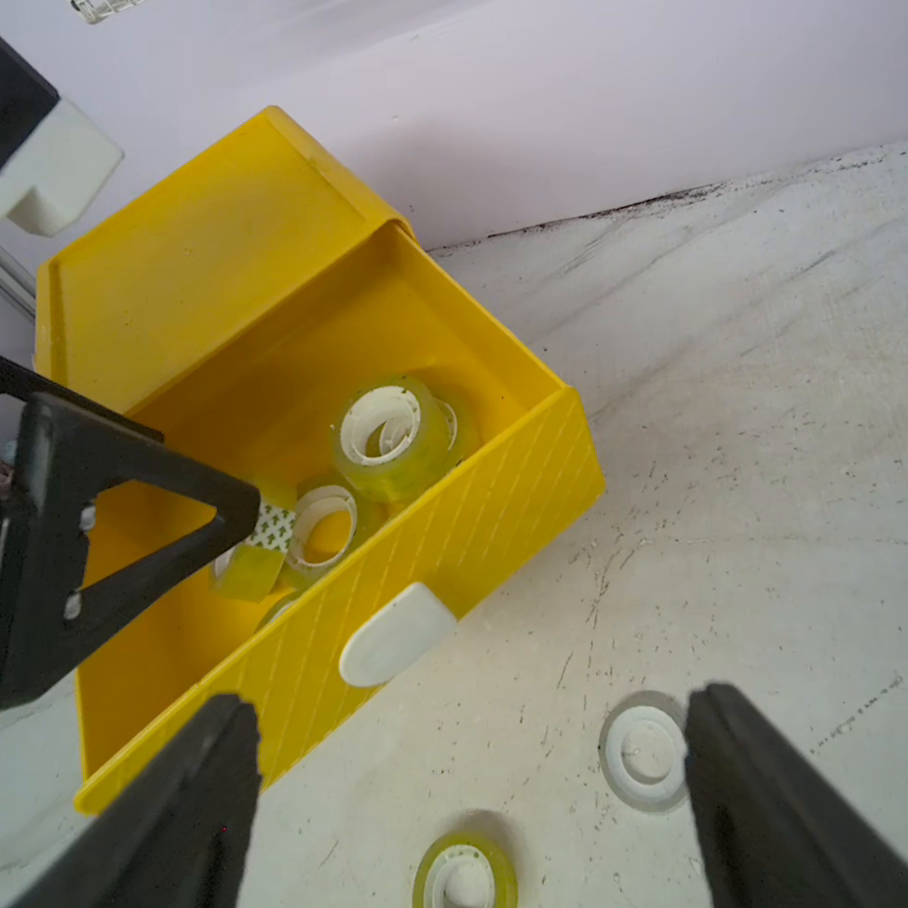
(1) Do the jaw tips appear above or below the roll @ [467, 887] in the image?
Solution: above
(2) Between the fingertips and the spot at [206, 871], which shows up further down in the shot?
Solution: the spot at [206, 871]
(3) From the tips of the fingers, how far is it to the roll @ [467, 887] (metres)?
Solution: 0.284 m
